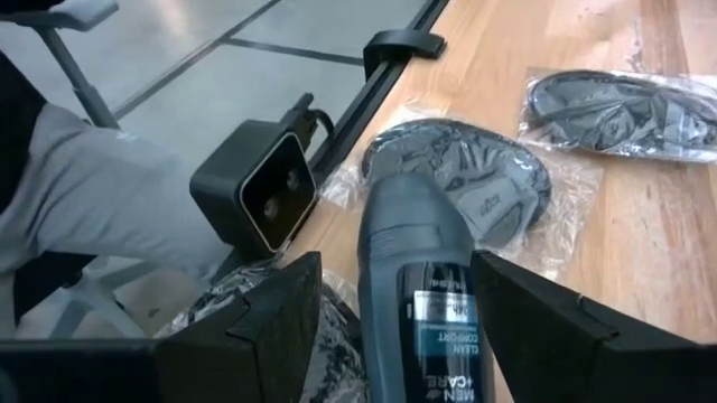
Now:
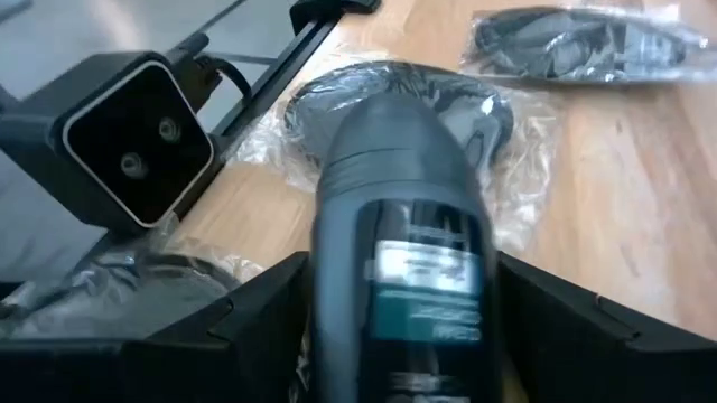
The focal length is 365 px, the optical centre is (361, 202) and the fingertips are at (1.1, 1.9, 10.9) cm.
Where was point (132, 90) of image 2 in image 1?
[276, 154]
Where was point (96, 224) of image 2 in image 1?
[229, 243]
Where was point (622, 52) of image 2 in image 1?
[662, 128]
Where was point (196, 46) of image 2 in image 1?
[304, 105]
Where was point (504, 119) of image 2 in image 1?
[543, 191]
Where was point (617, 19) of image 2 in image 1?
[660, 95]
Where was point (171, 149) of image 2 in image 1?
[292, 193]
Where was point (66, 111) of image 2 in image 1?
[243, 177]
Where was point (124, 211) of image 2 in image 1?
[264, 242]
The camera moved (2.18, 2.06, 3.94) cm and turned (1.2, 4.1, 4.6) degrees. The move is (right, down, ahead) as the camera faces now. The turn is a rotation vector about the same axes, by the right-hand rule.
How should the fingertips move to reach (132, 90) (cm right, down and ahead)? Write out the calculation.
Same point in image 1: (276, 154)
Lens distortion: small
With the camera's turn undone = (276, 154) rotated by (-1.2, -4.1, -4.6) degrees = (245, 169)
Shift in x = 245 - 132 = 113 px
Pixels from centre = 245 - 361 = -116 px
Depth = (focal length * move right - pixels from centre * move ahead) / shift = (365 * 2.18 - (-116) * 3.94) / 113 = (795.7 - (-457.04)) / 113 = 1252.74 / 113 = 11.1 cm
Right of the camera = (x - centre x) * depth / focal length = (132 - 361) * 11.1 / 365 = -7.0 cm
Down from the camera = (y - centre y) * depth / focal length = (90 - 202) * 11.1 / 365 = -3.4 cm
From the fingertips = (right, down, depth) - fingertips = (-7.0, -3.4, 11.1) - (1.1, 1.9, 10.9) = (-8.1, -5.3, 0.2) cm
Would closing now pinch that exact spot? no
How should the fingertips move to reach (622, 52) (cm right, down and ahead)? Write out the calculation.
Same point in image 1: (662, 128)
Lens distortion: small
With the camera's turn undone = (662, 128) rotated by (-1.2, -4.1, -4.6) degrees = (613, 118)
Shift in y = 118 - 52 = 66 px
Pixels from centre = 118 - 202 = -84 px
Depth = (focal length * move down - pixels from centre * move ahead) / shift = (365 * 2.06 - (-84) * 3.94) / 66 = (751.9 - (-330.96)) / 66 = 1082.86 / 66 = 16.4 cm
Right of the camera ~ 11.9 cm
Down from the camera ~ -6.9 cm
From the fingertips = (right, down, depth) - fingertips = (11.9, -6.9, 16.4) - (1.1, 1.9, 10.9) = (10.8, -8.8, 5.5) cm
Would closing now pinch that exact spot? no
